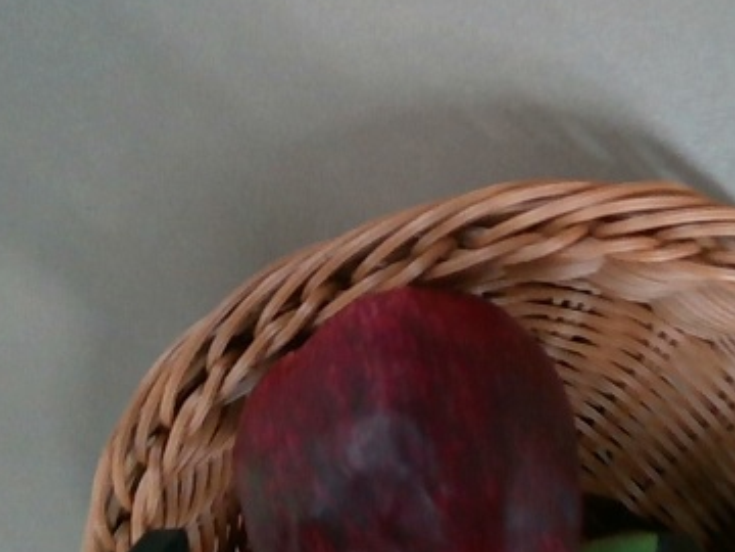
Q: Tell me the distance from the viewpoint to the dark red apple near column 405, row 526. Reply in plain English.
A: I'd estimate 5.5 in.
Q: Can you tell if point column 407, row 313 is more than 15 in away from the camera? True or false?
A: False
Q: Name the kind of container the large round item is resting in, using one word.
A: Basket
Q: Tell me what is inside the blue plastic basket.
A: The basket is light brown woven wicker, not blue plastic, and it holds a dark red fruit.
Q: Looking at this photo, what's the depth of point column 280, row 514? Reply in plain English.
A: 6.0 in from the camera.
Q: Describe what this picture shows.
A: A dark red, apple-like fruit sits in a light brown woven wicker basket on a plain grey surface, with a bit of something green at the bottom edge.
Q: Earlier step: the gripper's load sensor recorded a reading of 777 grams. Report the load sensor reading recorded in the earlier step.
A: The load sensor reading was 777 grams.
